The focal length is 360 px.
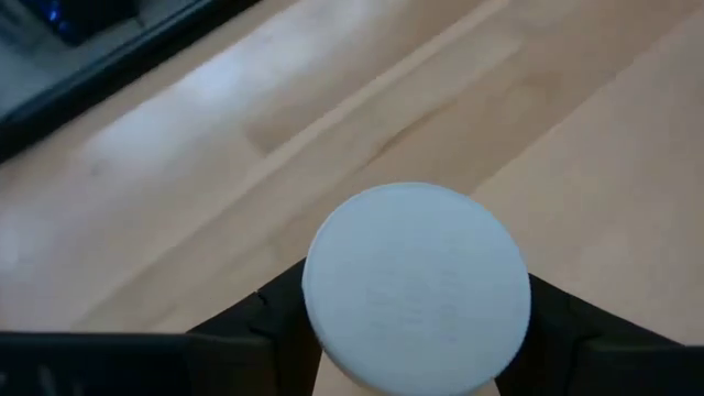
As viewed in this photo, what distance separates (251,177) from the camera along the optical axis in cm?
16.3

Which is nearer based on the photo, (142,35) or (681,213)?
(681,213)

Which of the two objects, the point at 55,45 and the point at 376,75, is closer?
the point at 376,75

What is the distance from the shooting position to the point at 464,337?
0.062m

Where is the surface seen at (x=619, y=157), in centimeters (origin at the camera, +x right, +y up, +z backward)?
(11.4, 1.9, -15.2)

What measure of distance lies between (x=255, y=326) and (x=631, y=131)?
0.178 m

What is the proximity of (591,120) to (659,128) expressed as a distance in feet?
0.089

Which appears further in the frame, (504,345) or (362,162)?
(362,162)

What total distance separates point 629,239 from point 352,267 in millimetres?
127

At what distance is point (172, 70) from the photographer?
22.8 centimetres

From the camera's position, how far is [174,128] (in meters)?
0.192

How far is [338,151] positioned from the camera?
16.4 centimetres

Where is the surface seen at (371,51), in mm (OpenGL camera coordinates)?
(9, 84, -199)

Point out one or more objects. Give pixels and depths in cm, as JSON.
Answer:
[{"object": "white cap", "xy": [417, 288], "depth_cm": 6.5}]

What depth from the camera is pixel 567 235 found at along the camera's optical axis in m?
0.141

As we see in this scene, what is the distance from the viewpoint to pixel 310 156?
164mm

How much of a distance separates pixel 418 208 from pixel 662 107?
161 millimetres

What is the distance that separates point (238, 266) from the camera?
0.145m
